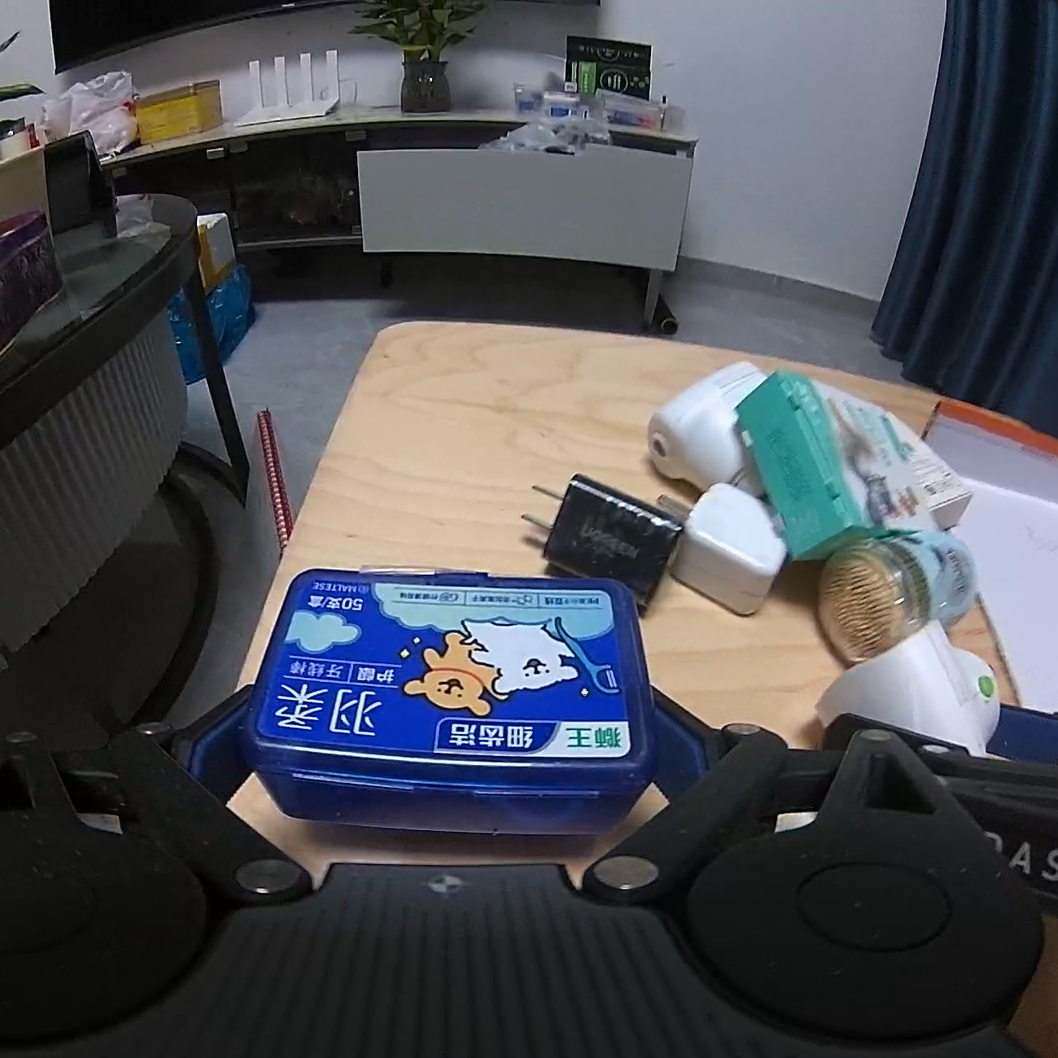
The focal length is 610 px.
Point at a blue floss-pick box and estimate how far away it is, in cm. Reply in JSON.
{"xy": [477, 703], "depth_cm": 12.0}
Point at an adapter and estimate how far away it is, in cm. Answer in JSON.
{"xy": [604, 531], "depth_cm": 21.6}
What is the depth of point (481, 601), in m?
0.137
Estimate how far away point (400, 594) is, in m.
0.139
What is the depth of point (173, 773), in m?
0.080
